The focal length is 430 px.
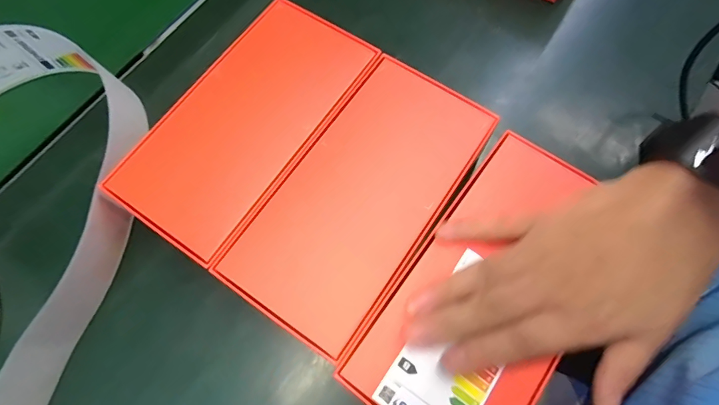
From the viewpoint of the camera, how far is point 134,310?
0.299 meters

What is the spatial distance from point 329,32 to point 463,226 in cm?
16.4

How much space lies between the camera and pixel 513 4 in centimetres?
37.5

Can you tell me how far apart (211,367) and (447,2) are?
0.353m

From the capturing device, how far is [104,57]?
128.8cm

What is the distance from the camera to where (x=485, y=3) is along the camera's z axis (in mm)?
374

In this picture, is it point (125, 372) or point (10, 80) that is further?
point (10, 80)

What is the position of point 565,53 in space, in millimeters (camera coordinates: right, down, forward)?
(179, -129, 370)

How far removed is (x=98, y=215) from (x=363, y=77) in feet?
0.633

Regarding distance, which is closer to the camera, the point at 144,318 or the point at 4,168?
the point at 144,318

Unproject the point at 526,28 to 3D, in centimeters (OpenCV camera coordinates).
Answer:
(14.7, -15.3, 37.5)

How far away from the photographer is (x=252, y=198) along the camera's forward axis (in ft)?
0.898

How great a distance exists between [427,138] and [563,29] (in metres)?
0.196

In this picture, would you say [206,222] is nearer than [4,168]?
Yes

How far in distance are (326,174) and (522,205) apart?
0.408 ft

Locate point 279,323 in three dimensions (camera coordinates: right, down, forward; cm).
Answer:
(-4.3, 6.6, 23.3)

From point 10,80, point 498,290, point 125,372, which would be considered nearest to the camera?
point 498,290

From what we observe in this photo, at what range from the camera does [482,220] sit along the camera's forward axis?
0.793 feet

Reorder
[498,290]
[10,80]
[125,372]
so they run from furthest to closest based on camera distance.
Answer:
1. [10,80]
2. [125,372]
3. [498,290]

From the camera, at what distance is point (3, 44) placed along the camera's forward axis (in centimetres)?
32.9

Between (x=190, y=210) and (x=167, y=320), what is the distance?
95mm

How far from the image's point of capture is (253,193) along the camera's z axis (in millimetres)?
275

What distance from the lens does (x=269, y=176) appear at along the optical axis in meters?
0.280
